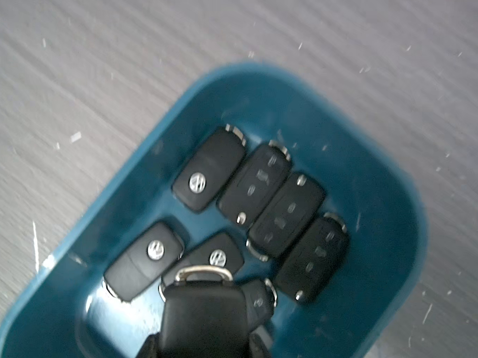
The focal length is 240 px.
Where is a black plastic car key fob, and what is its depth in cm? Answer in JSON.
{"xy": [282, 222], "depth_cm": 16.8}
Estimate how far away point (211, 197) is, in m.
0.17
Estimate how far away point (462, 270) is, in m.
0.19
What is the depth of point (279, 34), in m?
0.20
